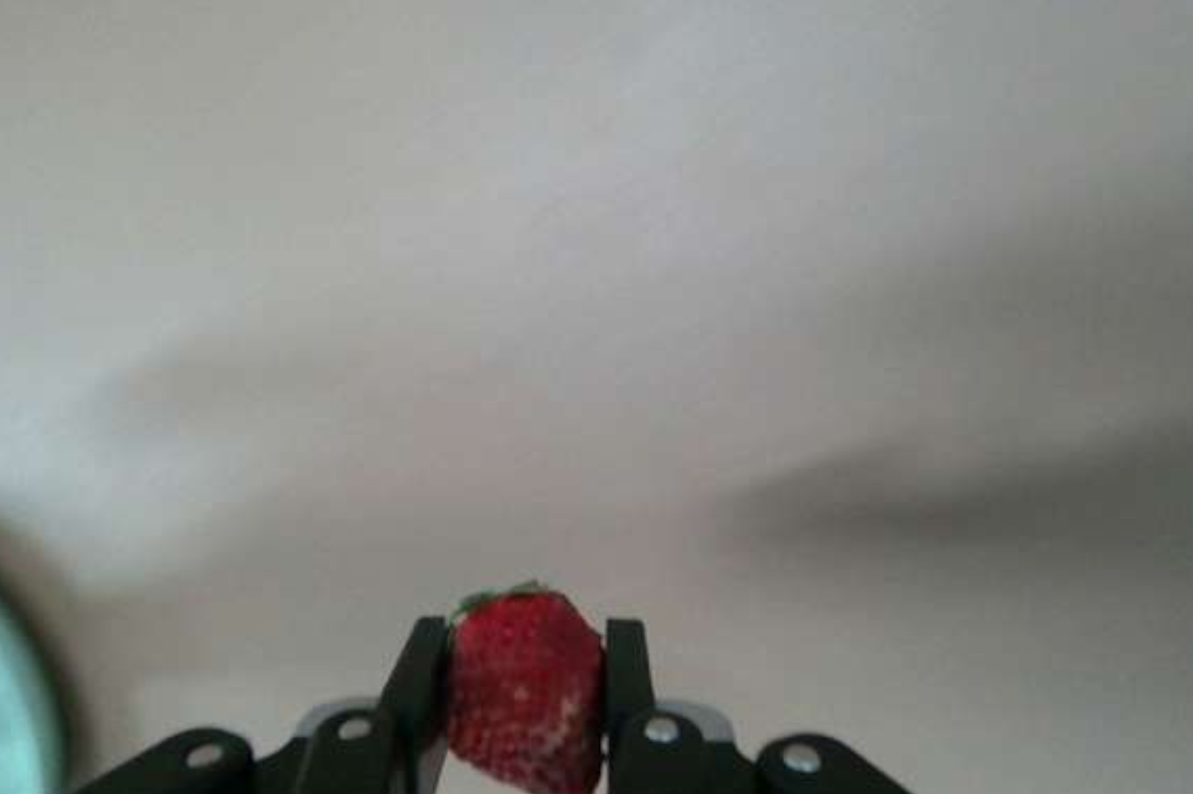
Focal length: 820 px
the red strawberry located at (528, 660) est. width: 2.6 centimeters
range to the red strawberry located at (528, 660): 13.4 centimeters
